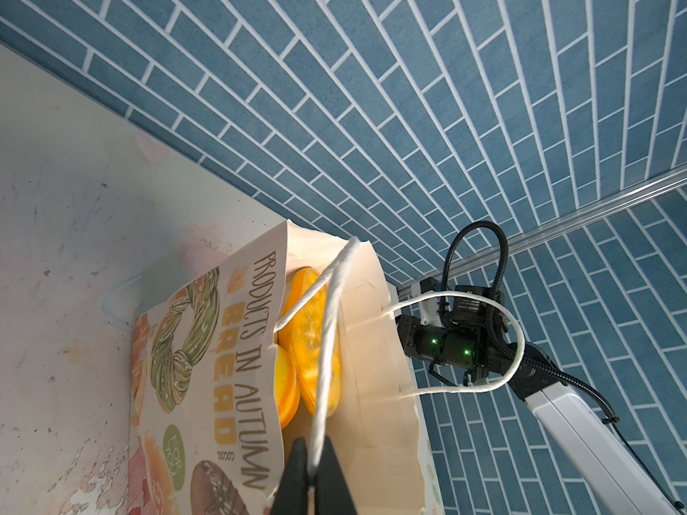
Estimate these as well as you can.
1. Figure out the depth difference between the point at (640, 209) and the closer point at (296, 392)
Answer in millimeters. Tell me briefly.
Close to 572 millimetres.
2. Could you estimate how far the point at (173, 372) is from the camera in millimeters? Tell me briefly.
Depth: 205 millimetres.
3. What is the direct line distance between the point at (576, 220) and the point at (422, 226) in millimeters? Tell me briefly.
Around 403 millimetres.
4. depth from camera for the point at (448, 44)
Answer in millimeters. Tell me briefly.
451 millimetres from the camera.
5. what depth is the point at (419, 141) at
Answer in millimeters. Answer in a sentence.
I'd estimate 580 millimetres.
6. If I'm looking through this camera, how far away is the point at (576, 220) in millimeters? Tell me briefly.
Maybe 836 millimetres.
